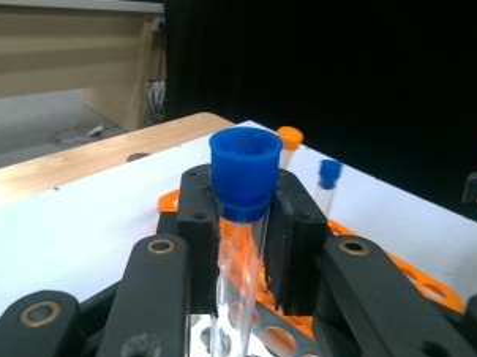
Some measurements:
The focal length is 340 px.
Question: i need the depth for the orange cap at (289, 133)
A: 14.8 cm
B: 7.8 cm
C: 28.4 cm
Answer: C: 28.4 cm

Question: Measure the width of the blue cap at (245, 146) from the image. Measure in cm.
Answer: 1.6 cm.

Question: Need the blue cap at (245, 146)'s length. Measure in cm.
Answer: 2.5 cm.

